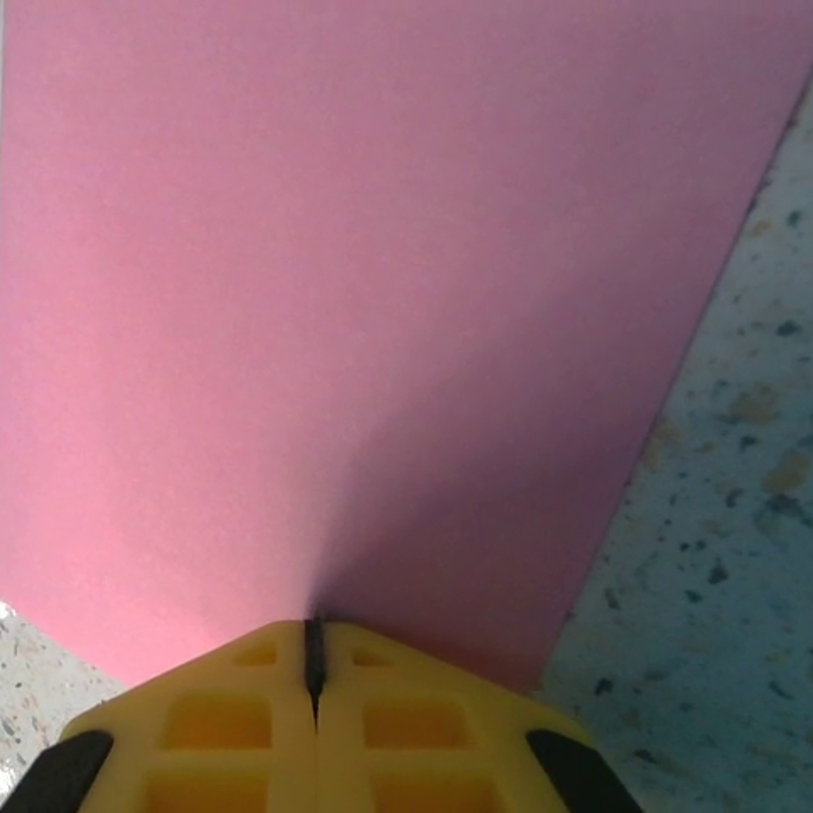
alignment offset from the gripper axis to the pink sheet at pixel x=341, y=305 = 0 cm to the right and 5 cm up.
